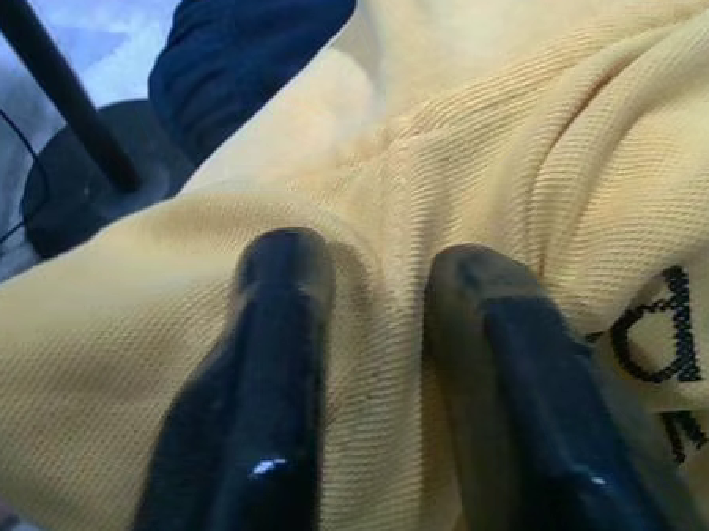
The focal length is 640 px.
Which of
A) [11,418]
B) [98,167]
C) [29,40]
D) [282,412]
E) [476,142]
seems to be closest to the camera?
[282,412]

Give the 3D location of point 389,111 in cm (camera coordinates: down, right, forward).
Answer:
(-3.0, 0.7, 12.2)

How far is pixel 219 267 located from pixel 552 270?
5.3 cm

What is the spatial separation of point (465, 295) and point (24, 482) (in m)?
0.068

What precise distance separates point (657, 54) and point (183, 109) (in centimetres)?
15.0

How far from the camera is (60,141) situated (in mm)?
925

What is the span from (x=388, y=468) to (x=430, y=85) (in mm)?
69

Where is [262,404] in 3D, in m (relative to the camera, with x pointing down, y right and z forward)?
(0.013, -0.009, 0.062)

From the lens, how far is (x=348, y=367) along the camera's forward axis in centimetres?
9.2

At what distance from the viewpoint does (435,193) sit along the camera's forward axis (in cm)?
11.0

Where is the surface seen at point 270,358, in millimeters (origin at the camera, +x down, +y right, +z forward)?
(9, -9, 65)

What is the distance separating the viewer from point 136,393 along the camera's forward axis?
3.70 inches

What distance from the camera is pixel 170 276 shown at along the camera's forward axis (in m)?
0.102

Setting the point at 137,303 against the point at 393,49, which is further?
the point at 393,49

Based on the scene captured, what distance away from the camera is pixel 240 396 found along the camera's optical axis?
6.2 cm

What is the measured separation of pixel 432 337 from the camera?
94mm

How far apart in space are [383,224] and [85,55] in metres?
1.078

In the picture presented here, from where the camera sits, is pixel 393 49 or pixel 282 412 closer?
pixel 282 412

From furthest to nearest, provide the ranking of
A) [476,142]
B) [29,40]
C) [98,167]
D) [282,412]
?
[98,167], [29,40], [476,142], [282,412]

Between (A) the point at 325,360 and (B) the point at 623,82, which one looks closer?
(A) the point at 325,360

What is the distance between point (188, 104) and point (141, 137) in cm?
78.6

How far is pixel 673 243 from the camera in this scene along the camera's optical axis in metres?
0.090

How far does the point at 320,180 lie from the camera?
0.123 metres
